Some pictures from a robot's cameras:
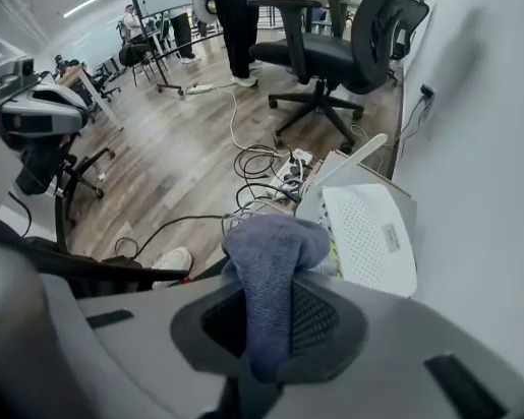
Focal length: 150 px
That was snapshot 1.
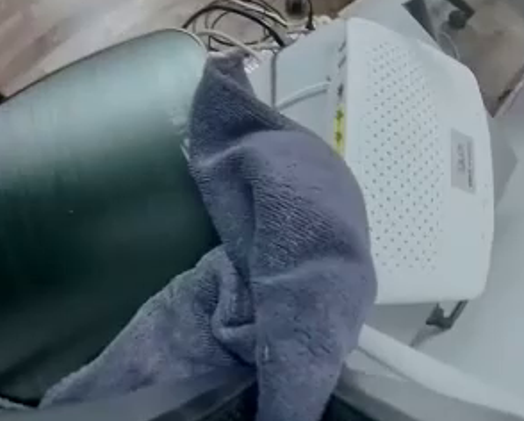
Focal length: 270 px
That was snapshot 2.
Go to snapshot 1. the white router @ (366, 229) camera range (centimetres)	18
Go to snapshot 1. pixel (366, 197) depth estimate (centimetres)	20
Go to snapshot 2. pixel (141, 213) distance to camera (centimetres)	10
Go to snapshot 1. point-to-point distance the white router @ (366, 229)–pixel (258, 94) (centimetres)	129
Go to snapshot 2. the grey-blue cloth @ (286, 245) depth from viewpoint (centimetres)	9
